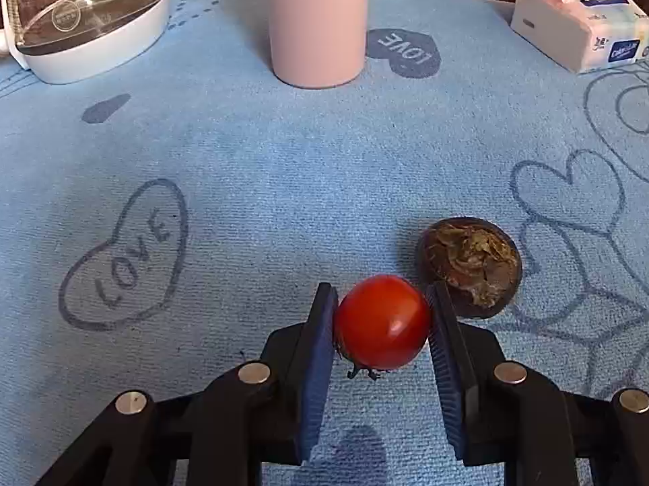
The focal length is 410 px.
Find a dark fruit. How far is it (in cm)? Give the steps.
Pixel: (473, 256)
Edges: (433, 224), (508, 300)
Size in the image = √((508 - 433)² + (300 - 224)²) = 107 px
Physical size ≈ 4.1 cm
Distance from the camera = focal length × physical size / size in the image = 410 × 4.1 / 107 = 15.7 cm
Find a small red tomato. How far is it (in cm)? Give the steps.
Pixel: (384, 320)
Edges: (347, 294), (417, 354)
Size in the image = √((417 - 347)² + (354 - 294)²) = 92 px
Physical size ≈ 2.5 cm
Distance from the camera = focal length × physical size / size in the image = 410 × 2.5 / 92 = 11.1 cm
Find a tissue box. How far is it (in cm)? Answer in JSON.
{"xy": [608, 31], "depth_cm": 28.5}
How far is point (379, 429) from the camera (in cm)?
12.0
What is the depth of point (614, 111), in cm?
26.5
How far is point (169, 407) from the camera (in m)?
0.070
